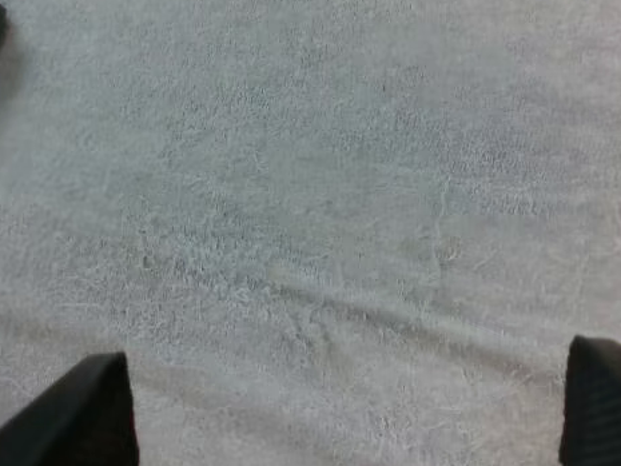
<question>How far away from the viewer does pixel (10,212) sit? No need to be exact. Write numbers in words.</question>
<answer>five hundred eight millimetres</answer>
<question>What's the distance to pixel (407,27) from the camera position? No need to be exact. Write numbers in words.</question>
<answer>four hundred seventy-seven millimetres</answer>
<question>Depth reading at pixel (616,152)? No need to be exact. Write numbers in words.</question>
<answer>four hundred eleven millimetres</answer>
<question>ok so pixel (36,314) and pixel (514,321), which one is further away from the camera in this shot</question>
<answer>pixel (36,314)</answer>
